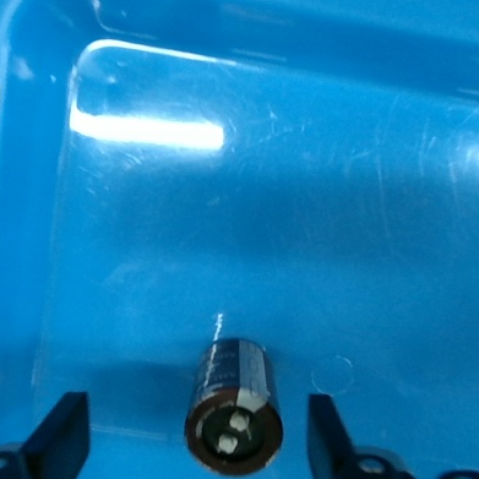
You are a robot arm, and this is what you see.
- lateral correction for the capacitor at (234, 408): Right.
- measured depth of the capacitor at (234, 408): 14 centimetres.
